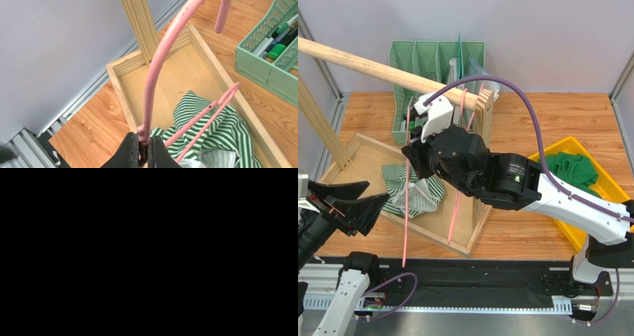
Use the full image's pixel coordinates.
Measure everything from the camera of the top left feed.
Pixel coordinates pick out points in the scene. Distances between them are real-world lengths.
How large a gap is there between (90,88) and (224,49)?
36.5cm

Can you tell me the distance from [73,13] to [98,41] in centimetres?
11.4

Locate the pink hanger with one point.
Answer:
(168, 48)

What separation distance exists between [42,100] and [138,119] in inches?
10.38

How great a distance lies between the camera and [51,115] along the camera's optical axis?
74.1 cm

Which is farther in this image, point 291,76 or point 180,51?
point 180,51

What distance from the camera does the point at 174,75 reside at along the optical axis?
0.670m

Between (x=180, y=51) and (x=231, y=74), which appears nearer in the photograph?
(x=231, y=74)

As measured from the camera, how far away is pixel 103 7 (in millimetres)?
690

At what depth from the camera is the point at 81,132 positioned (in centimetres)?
65.5

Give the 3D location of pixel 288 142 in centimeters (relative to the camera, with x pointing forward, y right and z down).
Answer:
(53.0, 27.5, 11.5)

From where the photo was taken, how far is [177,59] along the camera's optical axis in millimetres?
692

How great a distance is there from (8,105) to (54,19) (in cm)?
22.9

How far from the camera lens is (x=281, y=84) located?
0.543 m

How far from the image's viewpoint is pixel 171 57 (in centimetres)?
70.0

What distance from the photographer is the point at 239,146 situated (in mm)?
492

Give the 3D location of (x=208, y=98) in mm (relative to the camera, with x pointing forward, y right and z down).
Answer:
(615, 135, 33)

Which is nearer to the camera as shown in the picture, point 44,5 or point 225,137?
point 225,137
